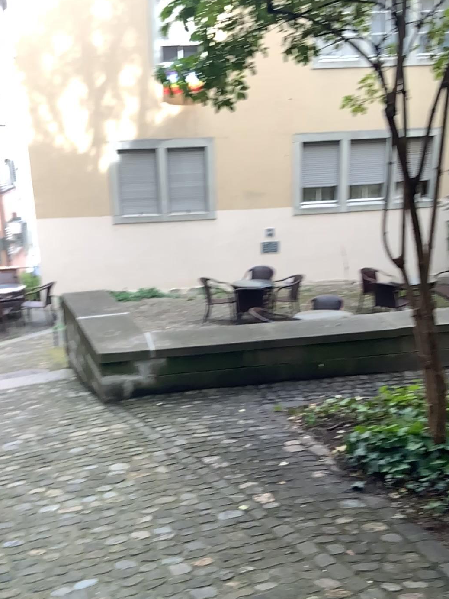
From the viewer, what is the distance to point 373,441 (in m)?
3.88

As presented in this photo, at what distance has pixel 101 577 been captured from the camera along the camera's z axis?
2711mm

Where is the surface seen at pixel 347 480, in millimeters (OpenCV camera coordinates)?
(643, 941, 3595)

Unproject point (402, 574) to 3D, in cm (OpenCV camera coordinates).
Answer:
(70, 108, 269)

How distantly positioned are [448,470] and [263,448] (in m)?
1.09

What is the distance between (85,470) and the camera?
12.7 feet

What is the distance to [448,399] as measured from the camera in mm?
4335

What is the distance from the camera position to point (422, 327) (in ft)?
12.6

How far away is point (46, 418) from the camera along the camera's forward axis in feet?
16.1

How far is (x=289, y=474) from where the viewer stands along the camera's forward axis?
12.2 ft

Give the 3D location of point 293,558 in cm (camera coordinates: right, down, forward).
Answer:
(28, 107, 284)

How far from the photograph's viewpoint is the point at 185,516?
3.25 m

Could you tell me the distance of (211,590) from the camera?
8.53 ft
